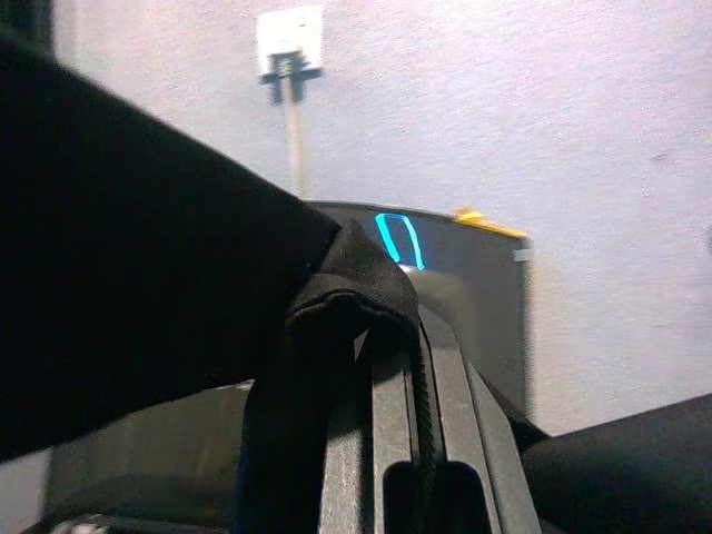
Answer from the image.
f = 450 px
In the comparison between the surface at (586, 109) and the socket at pixel (287, 38), the closer to the camera is the surface at (586, 109).
The surface at (581, 406) and the socket at pixel (287, 38) are 57.2 centimetres apart.
The 3D distance between the surface at (312, 343) and the surface at (485, 47) comes to 54.2 centimetres.
From the camera's viewpoint, the closer of the surface at (224, 106) and the surface at (408, 408) is the surface at (408, 408).
The camera is separated from the surface at (485, 47) by 52.4 centimetres.
Measured from the camera, the surface at (581, 406) is 47.8 centimetres away.
Between the surface at (287, 59) and the surface at (312, 343), the one that lies farther from the camera is the surface at (287, 59).
The Euclidean distance from the surface at (287, 59) to the surface at (586, 109) measures 37.4 centimetres.
